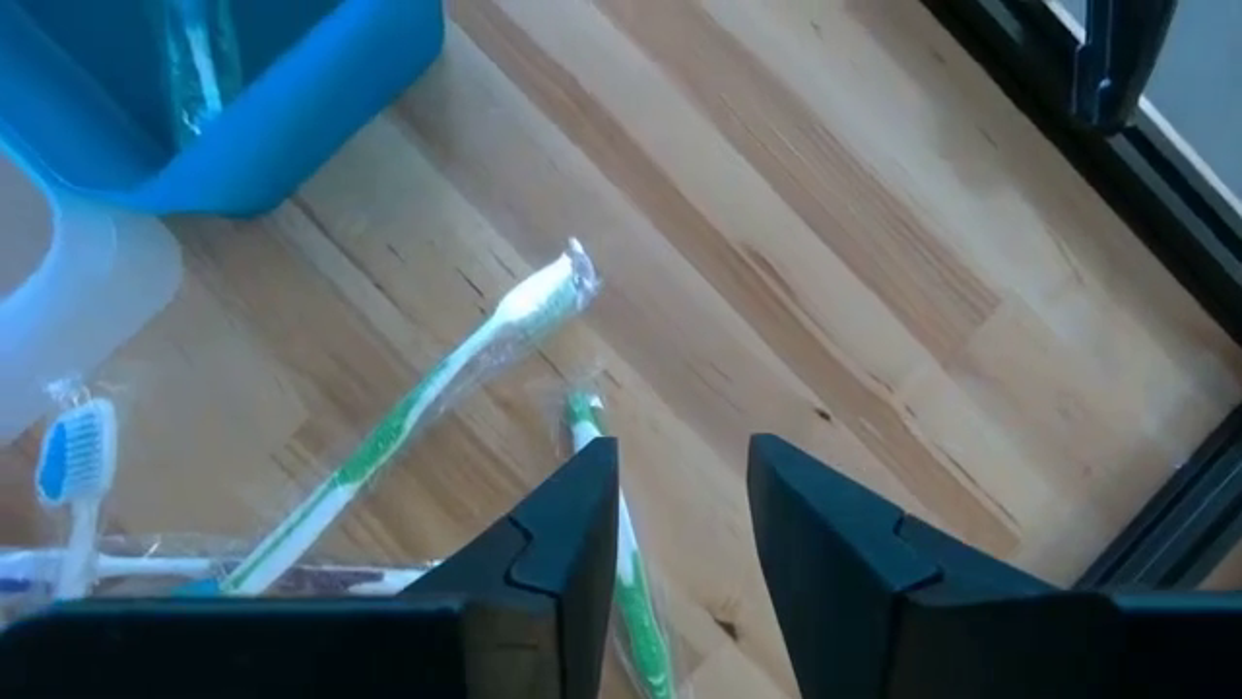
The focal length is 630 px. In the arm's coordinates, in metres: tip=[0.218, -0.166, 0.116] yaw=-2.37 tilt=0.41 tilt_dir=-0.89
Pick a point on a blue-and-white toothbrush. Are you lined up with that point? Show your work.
Blue-and-white toothbrush: at (74, 472)
Going straight down, the gripper lands at: (649, 415)
Offset right in the image: about -0.206 m
Offset up in the image: about -0.021 m
Image right, in the arm's axes = (cos(yaw), sin(yaw)) = (cos(-2.37), sin(-2.37)) = (-0.717, -0.697)
Image up, in the arm's axes = (-sin(yaw), cos(yaw)) = (0.697, -0.717)
Move = offset right * image right + offset up * image up = -0.206 * (-0.717, -0.697) + (-0.021) * (0.697, -0.717) = (0.133, 0.159) m
Goal = tip + move = (0.218, -0.166) + (0.133, 0.159) = (0.351, -0.007) m
Length of the move = sqrt(0.133^2 + 0.159^2) = 0.207 m
Lined up (within 0.02 m)? 0.207 >= 0.02, so no
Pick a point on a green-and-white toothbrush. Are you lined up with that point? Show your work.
Green-and-white toothbrush: at (554, 294)
Going straight down, the gripper lands at: (649, 415)
Offset right in the image: about -0.036 m
Offset up in the image: about 0.045 m
Image right, in the arm's axes = (cos(yaw), sin(yaw)) = (cos(-2.37), sin(-2.37)) = (-0.717, -0.697)
Image up, in the arm's axes = (-sin(yaw), cos(yaw)) = (0.697, -0.717)
Move = offset right * image right + offset up * image up = -0.036 * (-0.717, -0.697) + 0.045 * (0.697, -0.717) = (0.057, -0.007) m
Goal = tip + move = (0.218, -0.166) + (0.057, -0.007) = (0.275, -0.173) m
Length of the move = sqrt(0.057^2 + (-0.007)^2) = 0.057 m
Lined up (within 0.02 m)? 0.057 >= 0.02, so no
